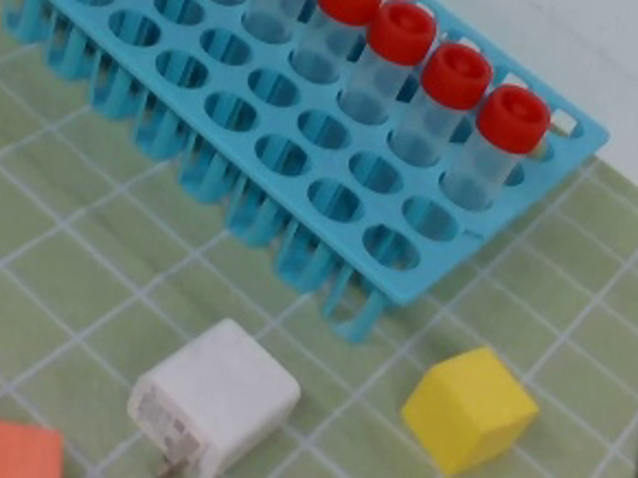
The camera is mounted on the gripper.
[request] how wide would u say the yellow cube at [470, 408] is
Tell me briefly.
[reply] Probably around 4.7 cm.
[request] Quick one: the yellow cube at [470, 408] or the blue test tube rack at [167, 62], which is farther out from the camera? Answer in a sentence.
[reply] It would be the blue test tube rack.
